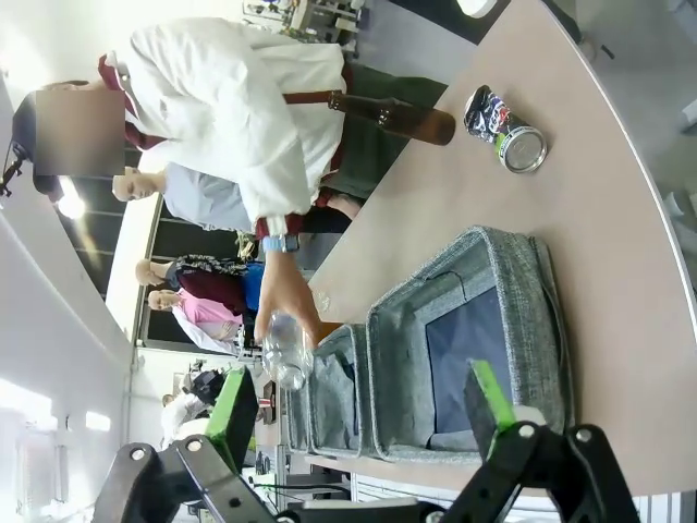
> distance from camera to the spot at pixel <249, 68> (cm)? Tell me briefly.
The estimated depth of the spot at pixel <249, 68> from the camera is 57.0 cm.
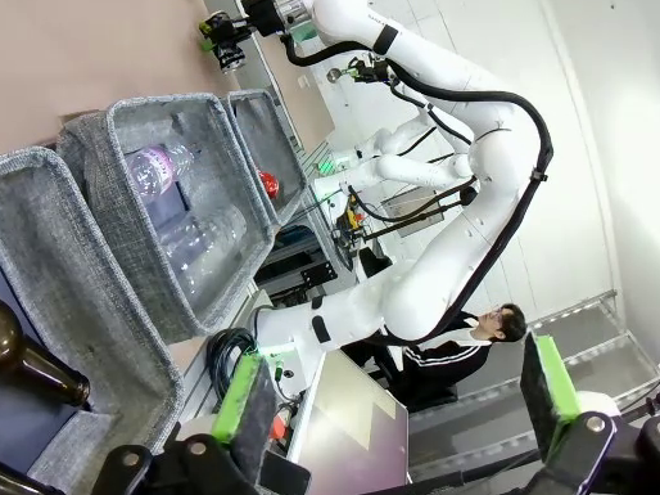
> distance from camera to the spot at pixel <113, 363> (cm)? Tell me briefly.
The estimated depth of the spot at pixel <113, 363> from the camera is 33.6 cm.
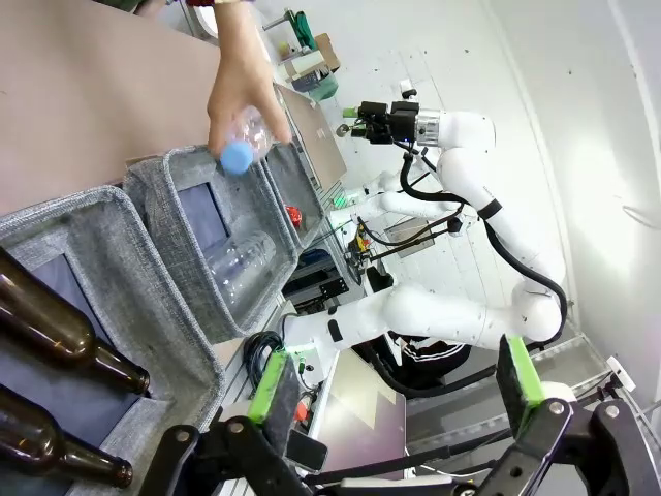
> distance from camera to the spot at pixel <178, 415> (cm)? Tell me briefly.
The estimated depth of the spot at pixel <178, 415> from the camera is 31.4 cm.
